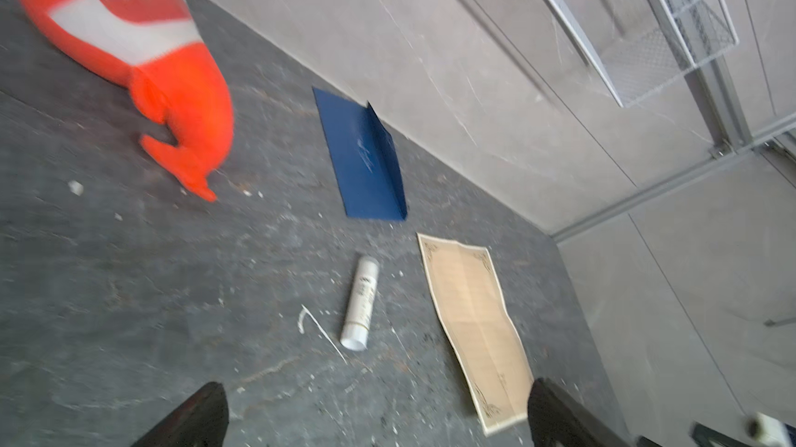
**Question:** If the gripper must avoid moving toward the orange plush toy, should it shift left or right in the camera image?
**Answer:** Right

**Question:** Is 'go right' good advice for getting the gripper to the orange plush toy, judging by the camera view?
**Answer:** No

